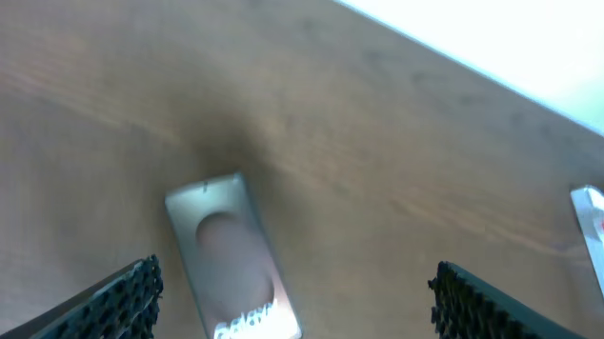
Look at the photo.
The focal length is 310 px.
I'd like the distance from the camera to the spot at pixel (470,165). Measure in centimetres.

roughly 48.1 centimetres

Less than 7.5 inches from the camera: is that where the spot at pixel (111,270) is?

no

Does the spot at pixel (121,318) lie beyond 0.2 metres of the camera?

no

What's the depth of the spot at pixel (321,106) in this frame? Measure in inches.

roughly 16.0 inches

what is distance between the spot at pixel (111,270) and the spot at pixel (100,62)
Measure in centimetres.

roughly 20.6 centimetres

